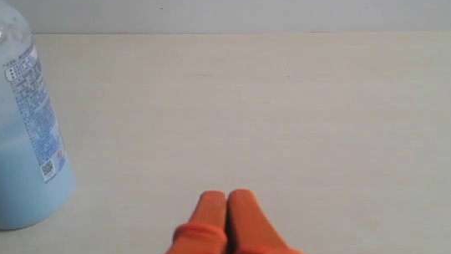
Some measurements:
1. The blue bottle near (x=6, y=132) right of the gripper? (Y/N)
N
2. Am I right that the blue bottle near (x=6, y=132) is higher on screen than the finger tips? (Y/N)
Y
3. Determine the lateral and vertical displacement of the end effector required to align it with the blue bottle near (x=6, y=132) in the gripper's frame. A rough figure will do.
16 centimetres left; 5 centimetres down
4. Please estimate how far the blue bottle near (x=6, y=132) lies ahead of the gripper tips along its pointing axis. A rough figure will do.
19 centimetres
